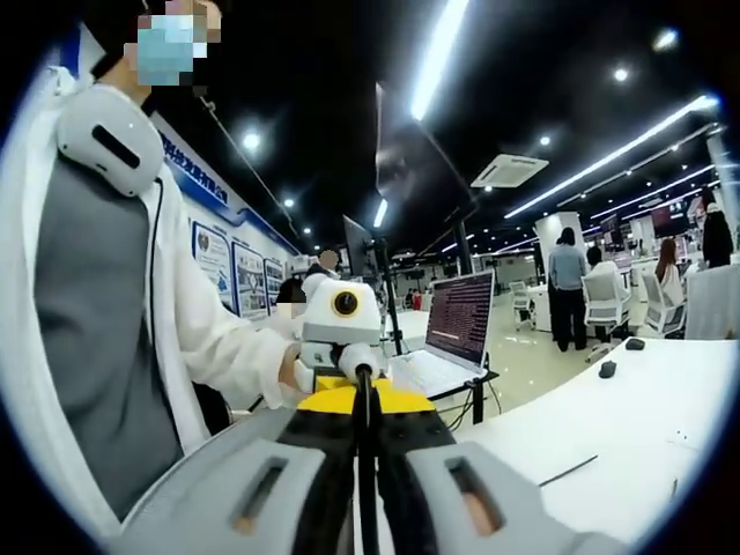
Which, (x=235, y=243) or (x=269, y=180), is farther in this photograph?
(x=269, y=180)

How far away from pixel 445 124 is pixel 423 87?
0.766 metres

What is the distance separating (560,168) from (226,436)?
4804 millimetres

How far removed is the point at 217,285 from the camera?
6.600ft

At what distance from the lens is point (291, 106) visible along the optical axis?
1.742 m

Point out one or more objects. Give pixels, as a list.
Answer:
- gland [348,360]

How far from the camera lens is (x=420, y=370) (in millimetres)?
631

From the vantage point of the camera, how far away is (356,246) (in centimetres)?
150.5

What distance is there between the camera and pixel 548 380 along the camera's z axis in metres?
1.832

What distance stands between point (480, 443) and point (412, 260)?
4474mm

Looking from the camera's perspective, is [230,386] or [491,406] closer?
[230,386]

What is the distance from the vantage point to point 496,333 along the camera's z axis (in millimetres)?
4132

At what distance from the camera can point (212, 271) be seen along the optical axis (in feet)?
6.331

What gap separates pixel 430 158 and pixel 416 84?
6.034ft

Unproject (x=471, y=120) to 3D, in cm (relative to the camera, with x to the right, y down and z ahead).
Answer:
(108.7, -170.1, 206.3)

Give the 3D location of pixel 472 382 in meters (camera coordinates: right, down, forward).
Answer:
(0.231, 0.234, 0.483)

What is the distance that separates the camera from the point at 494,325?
181.84 inches

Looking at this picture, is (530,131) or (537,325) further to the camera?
(537,325)
